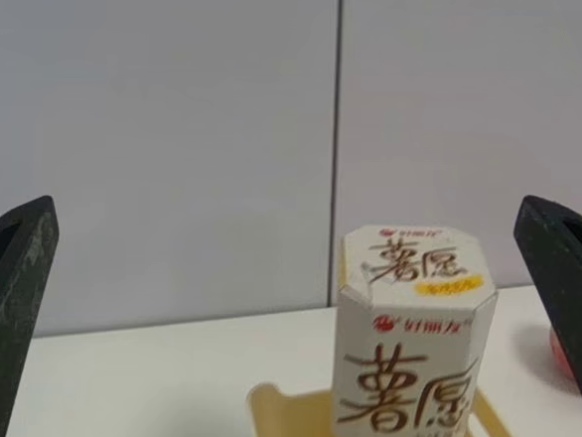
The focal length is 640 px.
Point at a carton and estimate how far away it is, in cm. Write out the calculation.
Pixel: (416, 284)
Endpoints: (332, 390), (471, 400)
Size in the image = √((471 − 332)² + (400 − 390)²) = 139 px
Actual size ≈ 5.8 cm
Depth = focal length × actual size / size in the image = 640 × 5.8 / 139 = 26.7 cm
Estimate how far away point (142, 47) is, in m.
0.430
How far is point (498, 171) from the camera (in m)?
0.505
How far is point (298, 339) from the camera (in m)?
0.540
